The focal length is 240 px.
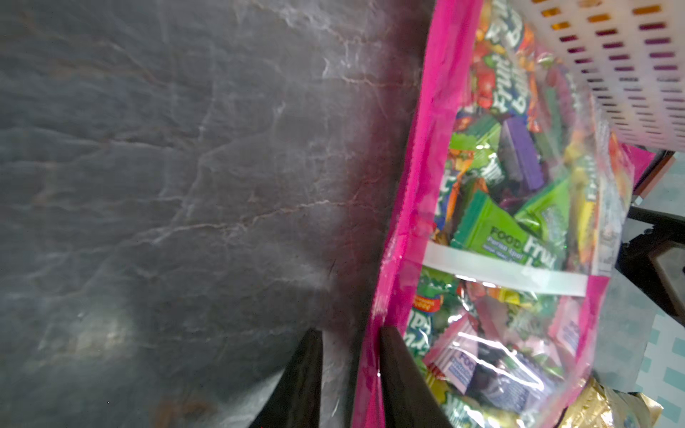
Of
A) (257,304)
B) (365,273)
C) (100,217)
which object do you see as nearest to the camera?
(100,217)

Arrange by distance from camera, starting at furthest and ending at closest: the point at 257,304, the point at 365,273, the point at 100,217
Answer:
the point at 365,273, the point at 257,304, the point at 100,217

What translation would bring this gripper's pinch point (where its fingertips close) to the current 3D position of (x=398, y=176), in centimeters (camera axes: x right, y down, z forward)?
(2.2, -6.3, 0.8)

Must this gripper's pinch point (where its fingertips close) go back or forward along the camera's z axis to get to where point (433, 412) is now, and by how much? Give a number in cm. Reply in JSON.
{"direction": "back", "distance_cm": 3.9}

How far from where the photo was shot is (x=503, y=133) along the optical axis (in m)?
0.099

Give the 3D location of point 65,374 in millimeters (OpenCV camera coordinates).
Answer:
(-73, 41, 62)

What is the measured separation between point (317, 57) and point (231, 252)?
6.7 cm

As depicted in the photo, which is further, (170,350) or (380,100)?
(380,100)

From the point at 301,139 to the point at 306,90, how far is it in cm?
1.6

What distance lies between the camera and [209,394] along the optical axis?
0.080 metres

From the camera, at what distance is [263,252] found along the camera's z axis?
0.082 m

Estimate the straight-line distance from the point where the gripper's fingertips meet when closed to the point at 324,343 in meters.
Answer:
0.010

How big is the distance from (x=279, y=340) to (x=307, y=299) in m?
0.017

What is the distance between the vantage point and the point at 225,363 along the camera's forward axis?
81mm

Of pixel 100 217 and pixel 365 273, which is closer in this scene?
pixel 100 217

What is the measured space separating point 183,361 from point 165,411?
0.015 m

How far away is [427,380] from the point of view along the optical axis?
0.113 meters

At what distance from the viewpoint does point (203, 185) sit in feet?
0.233

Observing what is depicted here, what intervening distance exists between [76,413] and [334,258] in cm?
8.2

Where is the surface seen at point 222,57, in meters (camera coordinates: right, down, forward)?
(-0.036, -0.040, 0.069)

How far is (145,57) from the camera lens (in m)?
0.061

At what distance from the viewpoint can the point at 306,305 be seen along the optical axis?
9.3 centimetres

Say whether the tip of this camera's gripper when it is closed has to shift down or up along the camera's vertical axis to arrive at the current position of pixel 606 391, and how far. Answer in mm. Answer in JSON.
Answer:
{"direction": "down", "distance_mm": 134}

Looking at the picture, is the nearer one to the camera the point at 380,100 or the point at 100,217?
the point at 100,217

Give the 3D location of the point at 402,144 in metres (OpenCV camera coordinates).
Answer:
(0.024, -0.025, 0.101)

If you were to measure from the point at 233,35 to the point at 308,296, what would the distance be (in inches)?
3.32

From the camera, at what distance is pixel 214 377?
8.0 cm
